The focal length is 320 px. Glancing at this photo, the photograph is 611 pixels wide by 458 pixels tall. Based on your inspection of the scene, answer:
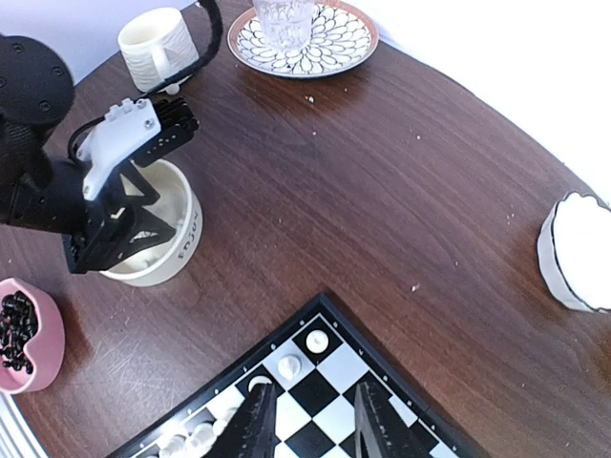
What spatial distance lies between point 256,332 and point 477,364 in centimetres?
21.2

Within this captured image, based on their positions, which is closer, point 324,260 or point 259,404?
point 259,404

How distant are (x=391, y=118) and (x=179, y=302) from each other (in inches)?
12.33

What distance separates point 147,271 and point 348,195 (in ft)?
0.684

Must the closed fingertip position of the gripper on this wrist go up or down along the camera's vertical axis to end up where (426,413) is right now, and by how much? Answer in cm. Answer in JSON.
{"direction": "down", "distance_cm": 10.5}

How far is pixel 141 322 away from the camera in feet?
0.907

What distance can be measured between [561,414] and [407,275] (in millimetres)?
245

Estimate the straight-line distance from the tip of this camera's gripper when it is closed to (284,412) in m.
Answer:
0.174

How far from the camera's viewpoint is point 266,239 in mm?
311

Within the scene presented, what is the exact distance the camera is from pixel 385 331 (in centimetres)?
27.7

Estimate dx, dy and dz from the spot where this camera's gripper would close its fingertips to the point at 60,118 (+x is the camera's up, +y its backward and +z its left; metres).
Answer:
(0.106, -0.024, 0.120)

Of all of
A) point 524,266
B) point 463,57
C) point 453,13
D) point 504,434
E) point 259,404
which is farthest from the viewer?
point 463,57

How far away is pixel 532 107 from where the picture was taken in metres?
0.357

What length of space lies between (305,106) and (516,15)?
29.7 cm

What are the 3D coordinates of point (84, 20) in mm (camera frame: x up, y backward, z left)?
(353, -382, 387)

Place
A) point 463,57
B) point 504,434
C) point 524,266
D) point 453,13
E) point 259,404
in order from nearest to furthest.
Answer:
point 259,404, point 504,434, point 524,266, point 453,13, point 463,57

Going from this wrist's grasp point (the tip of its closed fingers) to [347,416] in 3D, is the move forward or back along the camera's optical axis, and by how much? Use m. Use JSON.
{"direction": "forward", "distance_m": 0.142}

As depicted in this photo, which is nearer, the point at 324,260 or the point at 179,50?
the point at 324,260

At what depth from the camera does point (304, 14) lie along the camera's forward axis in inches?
13.90

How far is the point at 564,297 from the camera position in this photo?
0.261m

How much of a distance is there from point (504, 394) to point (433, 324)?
0.109 metres

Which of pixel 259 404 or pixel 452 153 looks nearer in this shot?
pixel 259 404

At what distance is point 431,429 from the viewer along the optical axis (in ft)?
0.743

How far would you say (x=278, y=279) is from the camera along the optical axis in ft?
0.970

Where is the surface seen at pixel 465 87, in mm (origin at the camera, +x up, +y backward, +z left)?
(201, -402, -223)

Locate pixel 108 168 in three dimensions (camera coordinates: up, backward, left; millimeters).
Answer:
(38, -184, 134)

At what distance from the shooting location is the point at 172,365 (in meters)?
0.262
